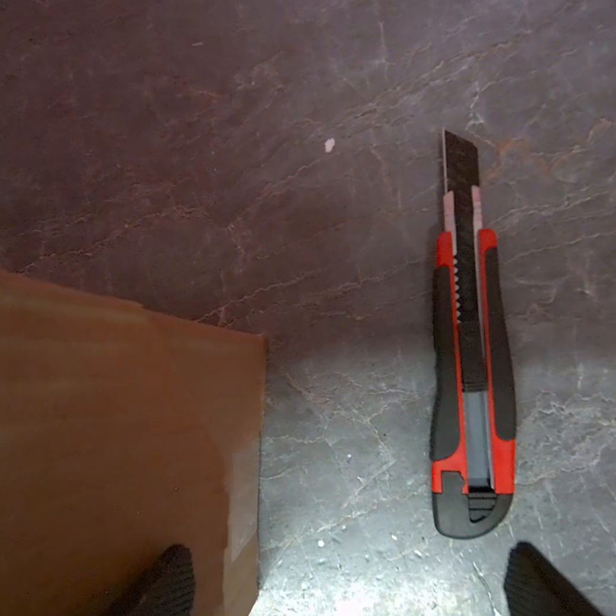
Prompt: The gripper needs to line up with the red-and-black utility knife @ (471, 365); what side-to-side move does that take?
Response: 0.064 m right to line up with the red-and-black utility knife @ (471, 365).

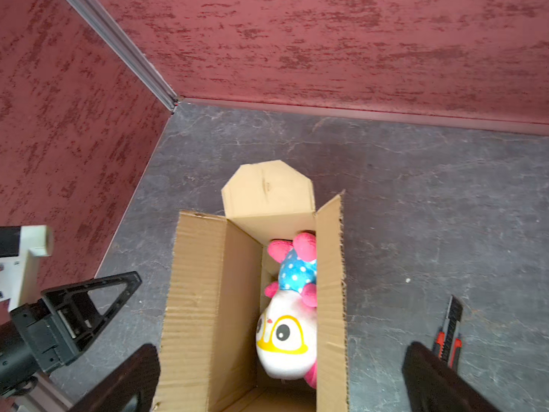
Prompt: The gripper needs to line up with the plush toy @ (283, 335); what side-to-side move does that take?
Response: 0.012 m right to line up with the plush toy @ (283, 335).

